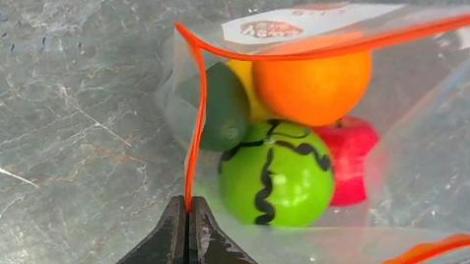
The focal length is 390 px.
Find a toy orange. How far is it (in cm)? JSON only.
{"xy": [313, 92], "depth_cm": 24.0}
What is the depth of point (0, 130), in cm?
33.3
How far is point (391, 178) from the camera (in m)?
0.42
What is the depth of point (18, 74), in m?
0.34
